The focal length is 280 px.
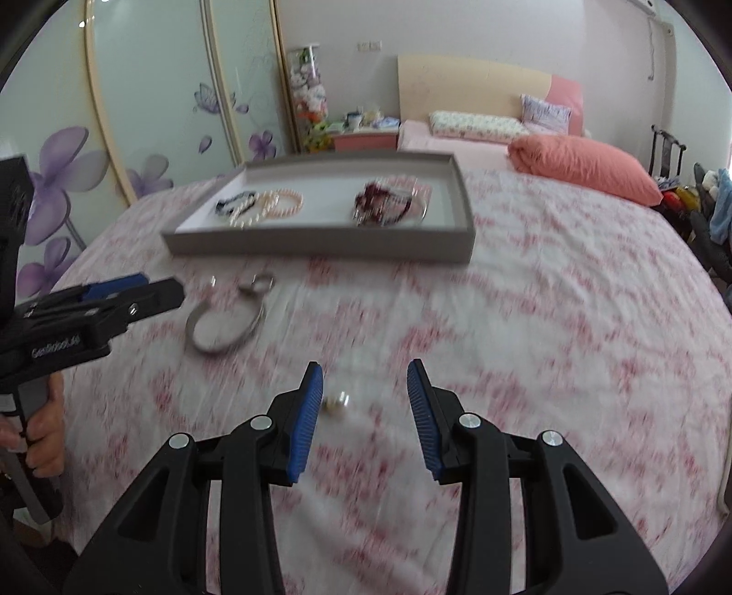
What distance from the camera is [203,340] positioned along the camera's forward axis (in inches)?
7.37

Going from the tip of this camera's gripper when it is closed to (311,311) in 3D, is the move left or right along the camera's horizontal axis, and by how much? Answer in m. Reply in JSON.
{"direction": "left", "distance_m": 0.040}

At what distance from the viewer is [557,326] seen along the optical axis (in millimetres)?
167

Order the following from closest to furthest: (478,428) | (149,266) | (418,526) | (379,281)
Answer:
(478,428), (418,526), (379,281), (149,266)

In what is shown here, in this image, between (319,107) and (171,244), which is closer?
(171,244)

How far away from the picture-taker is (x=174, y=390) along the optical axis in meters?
0.157

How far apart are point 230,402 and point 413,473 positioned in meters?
0.114

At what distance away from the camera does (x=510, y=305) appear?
7.33 inches

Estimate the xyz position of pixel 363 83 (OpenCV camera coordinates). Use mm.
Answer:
(-20, -1620, 1689)

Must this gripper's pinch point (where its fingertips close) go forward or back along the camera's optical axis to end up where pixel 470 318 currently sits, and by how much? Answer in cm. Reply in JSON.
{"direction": "forward", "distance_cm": 5.3}

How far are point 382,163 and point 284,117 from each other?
2032 millimetres

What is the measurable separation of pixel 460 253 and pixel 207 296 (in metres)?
0.216

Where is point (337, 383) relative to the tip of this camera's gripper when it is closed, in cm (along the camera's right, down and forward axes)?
(-1.7, 1.4, 2.9)

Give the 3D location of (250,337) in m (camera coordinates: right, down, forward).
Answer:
(-0.081, 0.028, 0.187)

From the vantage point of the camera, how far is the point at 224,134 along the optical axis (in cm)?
125.6

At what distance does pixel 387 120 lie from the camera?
1761 mm

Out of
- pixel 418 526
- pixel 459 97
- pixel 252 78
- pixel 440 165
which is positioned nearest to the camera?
pixel 418 526

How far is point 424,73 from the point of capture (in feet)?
5.011

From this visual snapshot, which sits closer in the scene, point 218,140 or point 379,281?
point 379,281

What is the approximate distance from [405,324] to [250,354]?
4.16 inches

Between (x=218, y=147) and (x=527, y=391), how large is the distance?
65.78 inches

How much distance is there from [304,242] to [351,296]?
6.4 centimetres

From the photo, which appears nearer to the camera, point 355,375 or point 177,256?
point 355,375

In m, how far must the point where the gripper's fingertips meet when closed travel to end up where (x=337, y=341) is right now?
0.054

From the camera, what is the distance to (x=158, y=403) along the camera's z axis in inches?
5.86

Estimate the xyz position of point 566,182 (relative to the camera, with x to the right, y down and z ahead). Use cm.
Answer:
(78.4, -44.8, 83.0)

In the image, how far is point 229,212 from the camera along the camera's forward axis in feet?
1.046
